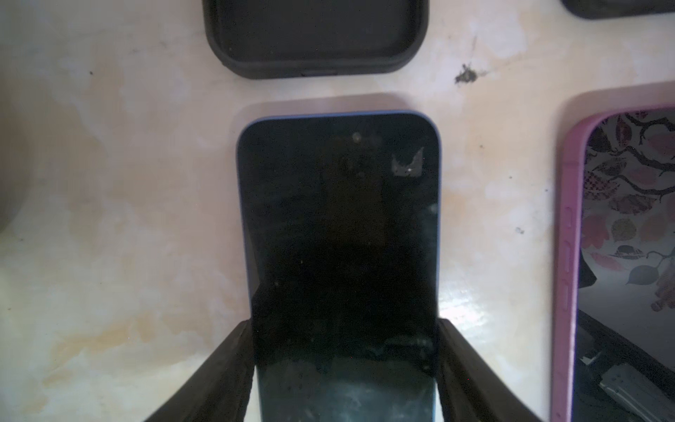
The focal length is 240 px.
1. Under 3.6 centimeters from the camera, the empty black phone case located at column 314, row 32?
No.
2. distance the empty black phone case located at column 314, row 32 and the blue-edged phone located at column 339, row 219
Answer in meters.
0.061 meters.
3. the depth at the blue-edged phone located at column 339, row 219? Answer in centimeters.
8.6 centimeters.
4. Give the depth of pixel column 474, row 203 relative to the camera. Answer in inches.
3.6 inches.
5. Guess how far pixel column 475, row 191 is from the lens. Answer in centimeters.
9.1 centimeters.
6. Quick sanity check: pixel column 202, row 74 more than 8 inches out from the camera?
No.
